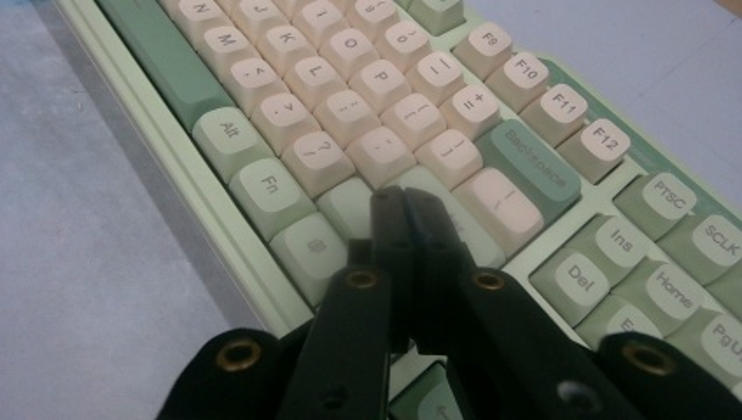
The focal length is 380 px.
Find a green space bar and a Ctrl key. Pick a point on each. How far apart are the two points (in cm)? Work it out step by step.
Green space bar: pixel (191, 91), depth ≈ 12.3 cm
Ctrl key: pixel (426, 401), depth ≈ 8.0 cm
Difference across the image ≈ 10.5 cm
Depth difference = 12.3 − 8.0 = 4.3 cm
Total distance = √(difference across the image² + depth difference²) = √(10.5² + 4.3²) = 11.3 cm
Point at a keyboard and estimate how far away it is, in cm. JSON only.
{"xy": [301, 104], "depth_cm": 12.8}
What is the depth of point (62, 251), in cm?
11.9
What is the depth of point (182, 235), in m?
0.128
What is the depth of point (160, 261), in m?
0.123
